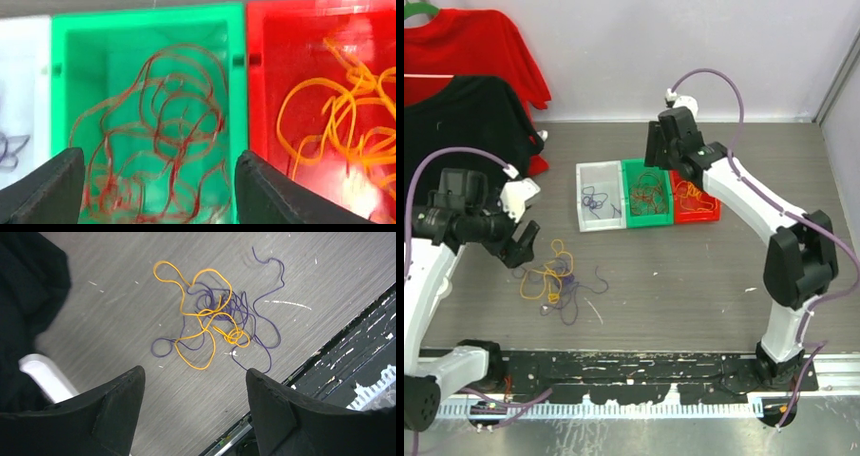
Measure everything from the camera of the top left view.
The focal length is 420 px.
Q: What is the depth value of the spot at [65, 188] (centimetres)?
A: 11.9 cm
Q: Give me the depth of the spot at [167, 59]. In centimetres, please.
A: 32.5 cm
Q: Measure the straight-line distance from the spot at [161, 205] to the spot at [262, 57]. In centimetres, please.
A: 14.3 cm
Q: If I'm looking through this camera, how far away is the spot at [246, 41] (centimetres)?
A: 24.7 cm
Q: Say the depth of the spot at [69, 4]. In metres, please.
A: 0.343 m
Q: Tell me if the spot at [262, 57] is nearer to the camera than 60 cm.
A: yes
